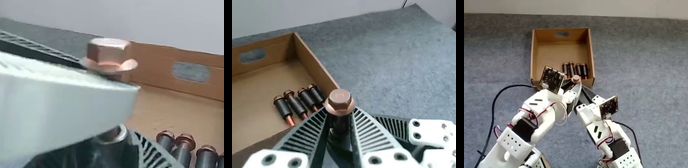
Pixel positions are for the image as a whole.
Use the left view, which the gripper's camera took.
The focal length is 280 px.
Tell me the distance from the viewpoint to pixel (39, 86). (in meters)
Depth: 0.066 m.
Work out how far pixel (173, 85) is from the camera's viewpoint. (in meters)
Depth: 0.370 m.
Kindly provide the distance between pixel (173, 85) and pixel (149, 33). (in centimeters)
That's roughly 15.9 cm.
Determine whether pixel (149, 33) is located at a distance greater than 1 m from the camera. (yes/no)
no
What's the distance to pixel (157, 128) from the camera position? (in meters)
0.315 m.
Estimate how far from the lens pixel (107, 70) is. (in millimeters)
93 mm or so.
